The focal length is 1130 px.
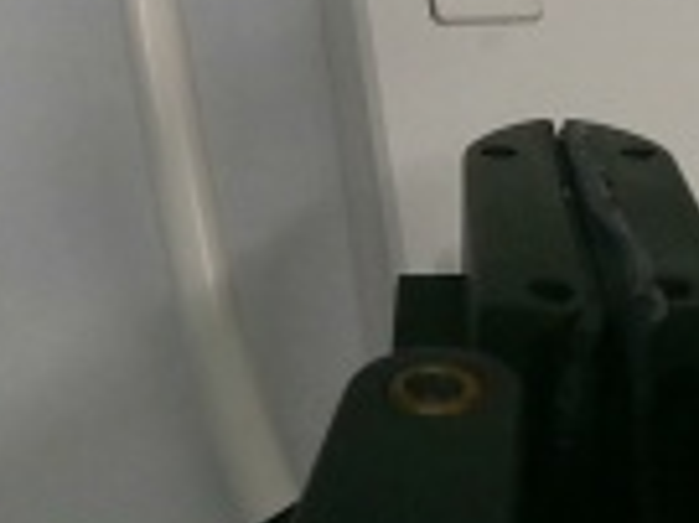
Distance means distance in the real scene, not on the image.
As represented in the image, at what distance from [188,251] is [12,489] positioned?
0.121 ft

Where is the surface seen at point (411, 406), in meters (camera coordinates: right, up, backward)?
(0.004, -0.009, -0.073)

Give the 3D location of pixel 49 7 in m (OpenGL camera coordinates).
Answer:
(-0.041, 0.035, -0.160)

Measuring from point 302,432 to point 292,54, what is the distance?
54mm

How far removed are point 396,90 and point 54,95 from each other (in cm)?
5.1

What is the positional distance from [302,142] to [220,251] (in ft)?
0.108

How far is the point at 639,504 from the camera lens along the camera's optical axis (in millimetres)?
79

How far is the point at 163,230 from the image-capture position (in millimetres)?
128

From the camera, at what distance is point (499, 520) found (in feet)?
0.205

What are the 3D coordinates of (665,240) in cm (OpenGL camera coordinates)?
(2.4, 0.2, -8.4)

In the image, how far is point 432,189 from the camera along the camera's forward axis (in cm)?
12.7

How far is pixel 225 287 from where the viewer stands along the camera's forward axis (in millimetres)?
127

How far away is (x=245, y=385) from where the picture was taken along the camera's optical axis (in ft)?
0.415

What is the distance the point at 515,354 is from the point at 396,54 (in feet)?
0.202

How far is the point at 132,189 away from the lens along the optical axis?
0.499ft

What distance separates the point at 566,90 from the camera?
13.2cm

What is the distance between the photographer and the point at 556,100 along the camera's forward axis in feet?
0.432
